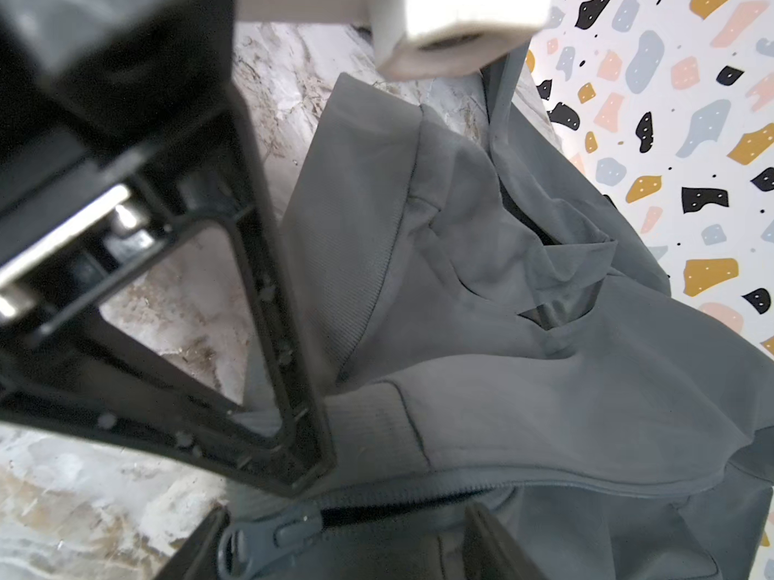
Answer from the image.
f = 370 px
In 3D, how far are the fingertips from the fabric at [454, 274]?
Answer: 21.2 centimeters, roughly.
Is the zip slider at [253, 544] less than 1 centimeter from where the fingers end? (yes/no)
Answer: no
